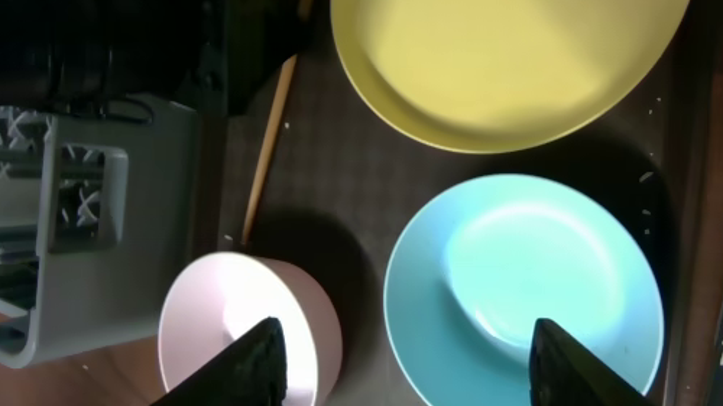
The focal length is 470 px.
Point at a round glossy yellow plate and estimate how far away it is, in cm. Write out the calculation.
Location: (503, 25)
Edges: (336, 41), (668, 41)
Span in the image = 668 - 336 = 332 px
Real span ≈ 17.0 cm
Distance = focal length × real span / span in the image = 470 × 17.0 / 332 = 24.1 cm
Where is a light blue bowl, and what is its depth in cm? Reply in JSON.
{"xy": [516, 255], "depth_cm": 24.3}
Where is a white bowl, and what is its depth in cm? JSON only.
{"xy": [234, 289], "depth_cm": 30.5}
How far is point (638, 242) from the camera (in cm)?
22.3
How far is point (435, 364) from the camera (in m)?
0.231
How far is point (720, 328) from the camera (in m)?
0.210
